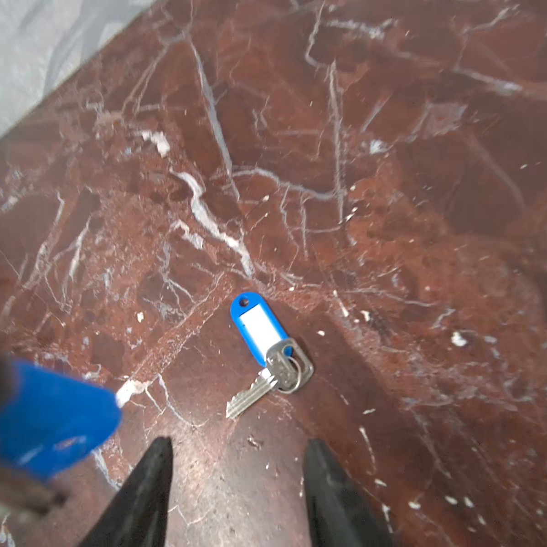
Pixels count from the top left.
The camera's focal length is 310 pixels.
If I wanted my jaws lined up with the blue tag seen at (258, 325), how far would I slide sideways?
right: 17 mm
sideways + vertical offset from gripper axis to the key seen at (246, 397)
right: 9 mm / down: 46 mm
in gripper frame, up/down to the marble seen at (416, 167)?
up: 58 mm
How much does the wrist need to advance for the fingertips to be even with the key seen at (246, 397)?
63 mm
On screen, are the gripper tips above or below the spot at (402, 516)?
above
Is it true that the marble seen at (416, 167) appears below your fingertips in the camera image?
no
